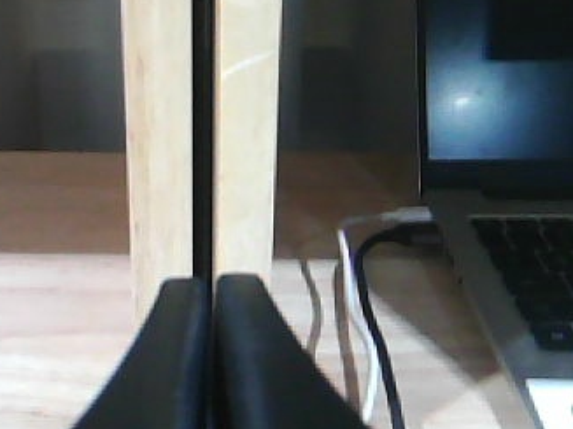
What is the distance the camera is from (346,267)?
407 mm

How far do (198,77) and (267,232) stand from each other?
0.136 feet

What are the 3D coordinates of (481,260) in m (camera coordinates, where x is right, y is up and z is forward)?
(0.091, -0.021, 0.430)

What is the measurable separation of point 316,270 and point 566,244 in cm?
12.5

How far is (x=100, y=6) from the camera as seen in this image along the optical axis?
0.572 meters

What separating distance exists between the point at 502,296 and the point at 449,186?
10.3 centimetres

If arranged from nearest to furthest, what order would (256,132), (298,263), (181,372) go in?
(181,372) → (256,132) → (298,263)

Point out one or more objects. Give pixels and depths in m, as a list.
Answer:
- light wood post [247, 0]: 0.184 m

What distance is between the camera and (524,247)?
442 mm

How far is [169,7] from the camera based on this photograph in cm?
18.4

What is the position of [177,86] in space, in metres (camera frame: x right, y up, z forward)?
(-0.024, 0.028, 0.190)

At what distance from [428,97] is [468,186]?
0.055m

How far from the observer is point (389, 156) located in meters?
0.549

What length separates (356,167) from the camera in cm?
53.3

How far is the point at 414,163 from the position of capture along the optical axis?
537mm

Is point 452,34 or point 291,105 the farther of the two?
point 291,105

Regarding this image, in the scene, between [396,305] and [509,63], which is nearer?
[396,305]

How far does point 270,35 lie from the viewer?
0.188m
